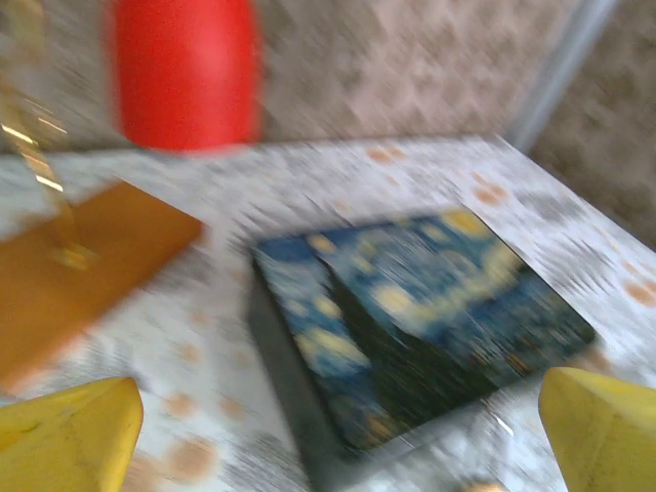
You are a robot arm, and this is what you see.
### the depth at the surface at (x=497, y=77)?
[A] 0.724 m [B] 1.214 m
A

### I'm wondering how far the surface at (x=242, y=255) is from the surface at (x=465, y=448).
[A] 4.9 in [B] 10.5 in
B

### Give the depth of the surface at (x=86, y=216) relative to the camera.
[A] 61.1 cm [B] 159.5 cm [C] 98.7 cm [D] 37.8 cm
D

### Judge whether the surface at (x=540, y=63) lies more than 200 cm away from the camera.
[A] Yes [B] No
B

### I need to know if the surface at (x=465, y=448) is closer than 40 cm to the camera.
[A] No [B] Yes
B

